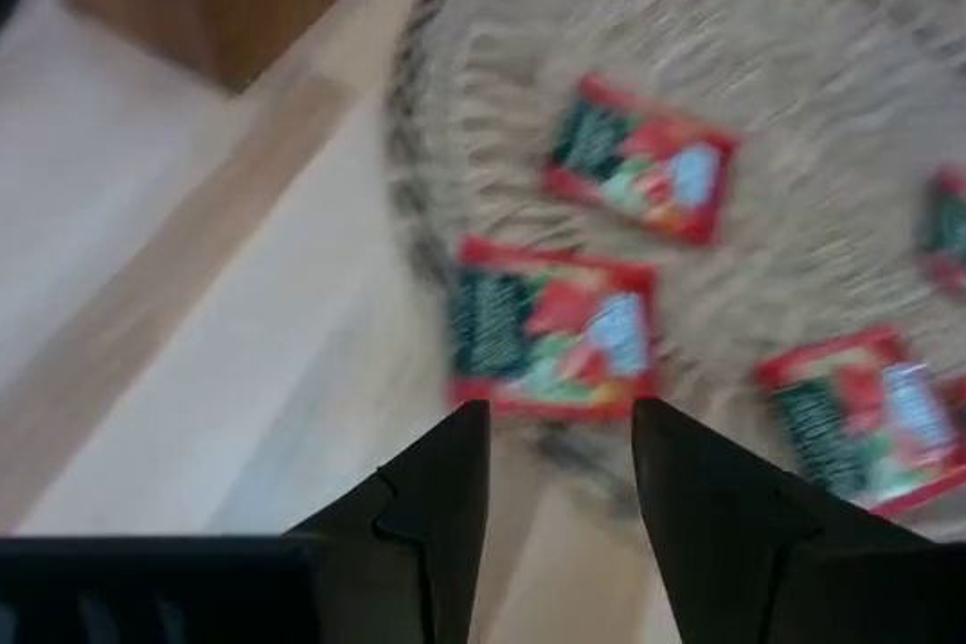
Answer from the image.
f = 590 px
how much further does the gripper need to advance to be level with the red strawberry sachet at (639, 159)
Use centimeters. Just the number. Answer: 15.2
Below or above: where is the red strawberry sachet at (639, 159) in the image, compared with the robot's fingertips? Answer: above
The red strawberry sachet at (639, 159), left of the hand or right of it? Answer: right
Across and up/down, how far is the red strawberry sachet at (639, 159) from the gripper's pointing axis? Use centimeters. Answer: right 4.1, then up 3.8
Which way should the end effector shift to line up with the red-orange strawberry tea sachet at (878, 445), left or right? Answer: right
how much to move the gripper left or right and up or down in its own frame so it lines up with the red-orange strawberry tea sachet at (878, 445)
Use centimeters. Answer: right 12.2, then down 5.6
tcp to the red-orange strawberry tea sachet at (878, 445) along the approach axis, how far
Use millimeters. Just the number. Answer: 86
